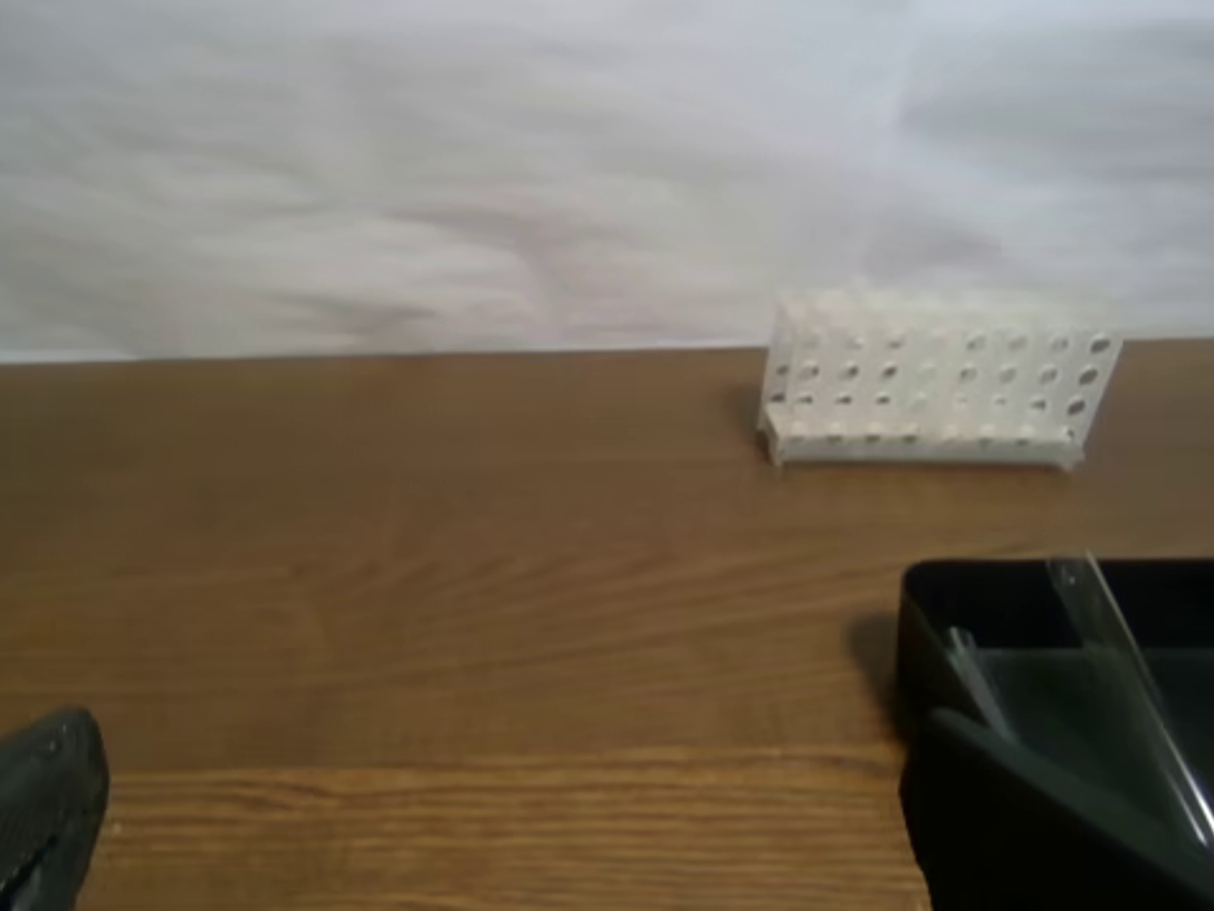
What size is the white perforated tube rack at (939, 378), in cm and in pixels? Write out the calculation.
Actual size ≈ 18.8 cm
Opposite edges: (768, 375), (1107, 381)
Size in pixels = √((1107 − 768)² + (381 − 375)²) = 339 px
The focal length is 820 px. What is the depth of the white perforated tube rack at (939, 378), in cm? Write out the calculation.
Distance = focal length × actual size ÷ size in pixels = 820 × 18.8 ÷ 339 = 45.5 cm
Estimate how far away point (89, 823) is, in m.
0.095
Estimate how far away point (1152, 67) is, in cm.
54.5
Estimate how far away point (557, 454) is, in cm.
50.3
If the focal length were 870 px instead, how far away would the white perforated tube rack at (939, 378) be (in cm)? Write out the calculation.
Distance = focal length × actual size ÷ size in pixels = 870 × 18.8 ÷ 339 = 48.2 cm
